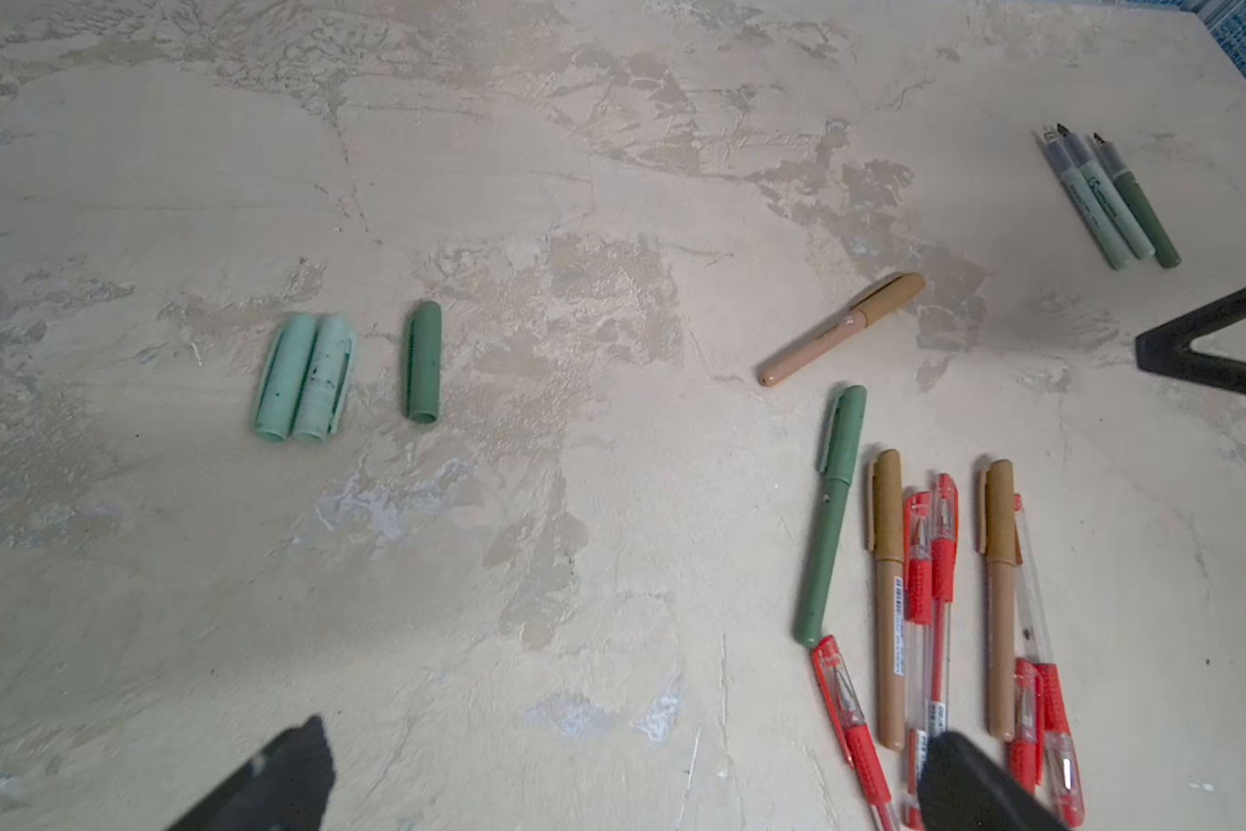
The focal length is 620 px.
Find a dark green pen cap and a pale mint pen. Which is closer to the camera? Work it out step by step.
Dark green pen cap: at (837, 466), depth ≈ 32.4 cm
Pale mint pen: at (1058, 155), depth ≈ 48.5 cm
Depths: 32.4 < 48.5
Answer: dark green pen cap
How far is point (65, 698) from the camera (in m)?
0.226
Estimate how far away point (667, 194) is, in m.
0.386
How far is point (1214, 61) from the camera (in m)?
0.622
